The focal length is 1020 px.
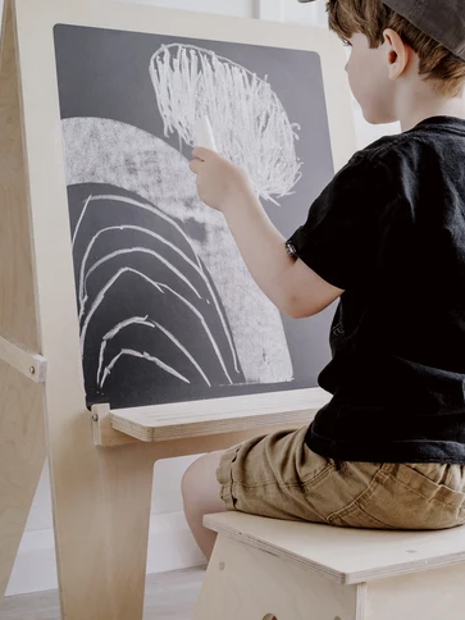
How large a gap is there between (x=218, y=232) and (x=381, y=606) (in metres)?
0.74

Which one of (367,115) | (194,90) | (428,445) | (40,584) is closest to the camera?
(428,445)

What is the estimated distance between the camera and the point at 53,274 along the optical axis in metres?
1.44

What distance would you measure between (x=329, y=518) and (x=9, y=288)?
707 millimetres

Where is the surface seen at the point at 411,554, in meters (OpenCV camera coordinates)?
(0.19, 0.25, 1.06)

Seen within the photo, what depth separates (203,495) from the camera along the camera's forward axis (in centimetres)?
175

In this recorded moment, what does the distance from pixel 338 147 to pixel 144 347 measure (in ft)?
1.73

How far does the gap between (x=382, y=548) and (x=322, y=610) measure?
90 mm

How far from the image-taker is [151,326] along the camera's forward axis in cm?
154

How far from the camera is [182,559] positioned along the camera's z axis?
2068mm

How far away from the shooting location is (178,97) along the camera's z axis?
1620 mm

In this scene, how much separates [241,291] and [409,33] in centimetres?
56

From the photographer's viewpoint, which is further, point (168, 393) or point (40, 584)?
point (40, 584)

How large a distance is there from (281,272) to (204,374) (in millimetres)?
418

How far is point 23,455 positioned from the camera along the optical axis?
1.66 metres

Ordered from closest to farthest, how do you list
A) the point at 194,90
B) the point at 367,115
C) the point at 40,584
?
the point at 367,115 < the point at 194,90 < the point at 40,584

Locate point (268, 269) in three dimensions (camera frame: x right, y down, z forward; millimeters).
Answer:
(43, -48, 1208)

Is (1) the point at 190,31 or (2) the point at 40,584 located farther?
(2) the point at 40,584

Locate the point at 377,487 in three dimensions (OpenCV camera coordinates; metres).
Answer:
(0.16, 0.20, 1.12)

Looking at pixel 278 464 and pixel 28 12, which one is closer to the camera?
pixel 278 464

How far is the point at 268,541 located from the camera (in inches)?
43.6

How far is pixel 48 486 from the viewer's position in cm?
198

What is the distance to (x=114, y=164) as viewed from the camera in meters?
1.54
